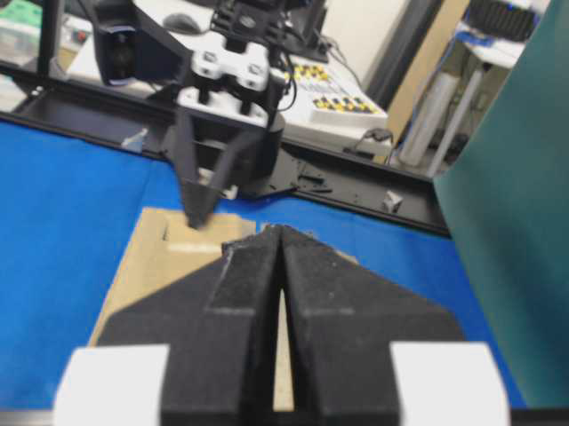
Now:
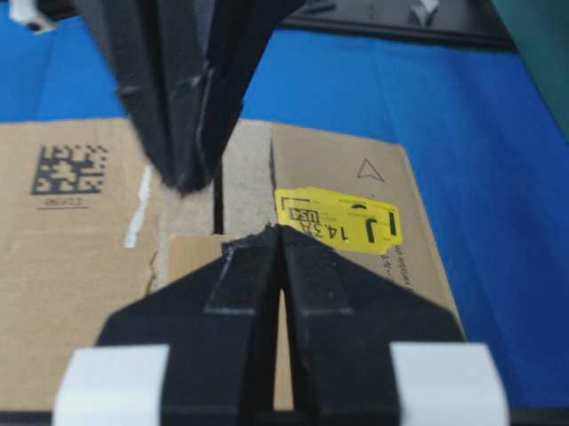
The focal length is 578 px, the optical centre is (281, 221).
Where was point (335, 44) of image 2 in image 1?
[329, 213]
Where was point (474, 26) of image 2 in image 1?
[427, 219]
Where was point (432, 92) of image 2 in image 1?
[389, 252]
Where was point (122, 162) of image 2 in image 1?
[210, 233]
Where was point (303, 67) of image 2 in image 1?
[305, 222]
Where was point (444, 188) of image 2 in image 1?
hidden
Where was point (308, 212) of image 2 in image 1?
hidden
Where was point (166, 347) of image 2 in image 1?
on the gripper
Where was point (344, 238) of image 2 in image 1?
hidden
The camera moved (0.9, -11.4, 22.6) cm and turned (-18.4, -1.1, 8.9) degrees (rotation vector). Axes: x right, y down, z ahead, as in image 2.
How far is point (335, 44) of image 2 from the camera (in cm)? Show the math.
Same point in image 1: (329, 213)
Lens distortion: small
Corrected for the turn = (329, 213) rotated by (18.4, 1.1, -8.9) degrees = (326, 11)
Shift in y = 11 - 44 = -33 px
Pixels from centre = 11 - 221 = -210 px
Depth = (focal length * move down - pixels from centre * move ahead) / shift = (578 * (-11.4) - (-210) * 22.6) / (-33) = (-6589.2 - (-4746)) / (-33) = -1843.2 / (-33) = 55.9 cm
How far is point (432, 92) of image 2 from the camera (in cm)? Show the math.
Same point in image 1: (389, 252)
Lens distortion: small
Corrected for the turn = (389, 252) rotated by (18.4, 1.1, -8.9) degrees = (394, 44)
Shift in y = 44 - 92 = -48 px
Pixels from centre = 44 - 221 = -177 px
Depth = (focal length * move down - pixels from centre * move ahead) / shift = (578 * (-11.4) - (-177) * 22.6) / (-48) = (-6589.2 - (-4000.2)) / (-48) = -2589 / (-48) = 53.9 cm
